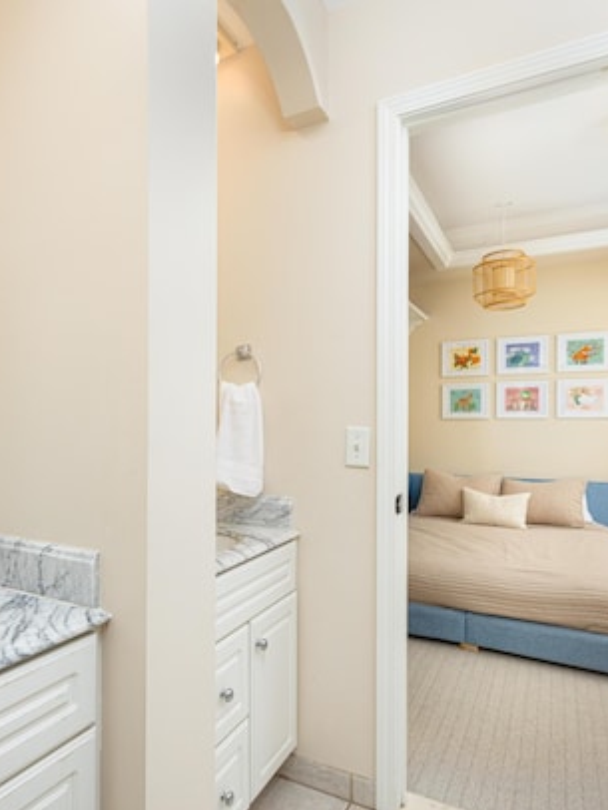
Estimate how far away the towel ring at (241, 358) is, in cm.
182.0
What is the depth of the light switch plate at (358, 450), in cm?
162.1
